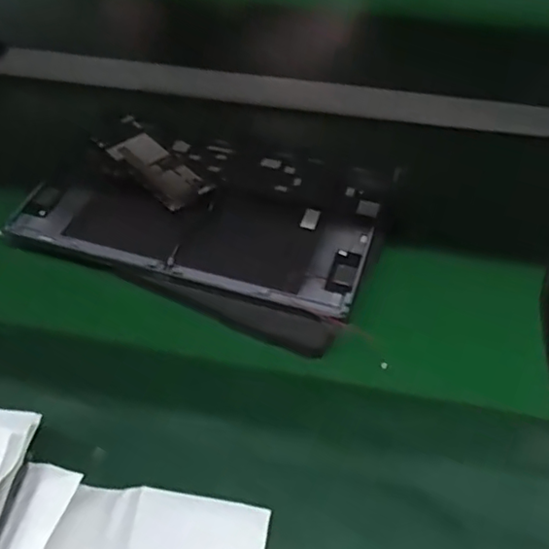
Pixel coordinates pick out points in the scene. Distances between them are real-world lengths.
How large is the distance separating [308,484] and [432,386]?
114 millimetres

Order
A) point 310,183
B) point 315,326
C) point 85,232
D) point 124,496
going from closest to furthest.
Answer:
point 124,496
point 315,326
point 85,232
point 310,183

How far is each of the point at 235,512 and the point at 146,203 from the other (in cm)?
24.4

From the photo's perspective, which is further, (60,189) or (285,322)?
(60,189)

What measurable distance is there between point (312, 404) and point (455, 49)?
82.6 centimetres

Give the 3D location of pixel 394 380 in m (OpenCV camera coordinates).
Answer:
(0.074, 0.065, 0.394)

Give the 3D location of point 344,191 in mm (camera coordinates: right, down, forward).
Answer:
(54, -64, 489)

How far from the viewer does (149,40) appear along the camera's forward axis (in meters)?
1.148

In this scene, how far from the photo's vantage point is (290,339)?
41.2cm

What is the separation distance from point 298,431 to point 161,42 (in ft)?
3.177

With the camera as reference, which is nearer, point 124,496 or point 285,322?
point 124,496

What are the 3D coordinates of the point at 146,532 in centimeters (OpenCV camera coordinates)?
(-6.3, 12.6, 30.7)

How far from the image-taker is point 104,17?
107.9cm

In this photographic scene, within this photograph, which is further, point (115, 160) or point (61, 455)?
point (115, 160)

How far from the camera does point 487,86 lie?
1028mm

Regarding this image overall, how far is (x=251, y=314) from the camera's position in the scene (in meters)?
0.425

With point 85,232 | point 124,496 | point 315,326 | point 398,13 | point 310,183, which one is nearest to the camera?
point 124,496

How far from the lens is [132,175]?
494mm

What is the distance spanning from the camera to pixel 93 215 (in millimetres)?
466

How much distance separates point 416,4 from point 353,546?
0.893 meters

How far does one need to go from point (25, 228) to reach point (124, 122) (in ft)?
0.467

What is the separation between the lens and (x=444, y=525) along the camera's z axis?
31.2 cm

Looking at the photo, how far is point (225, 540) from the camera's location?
0.304m
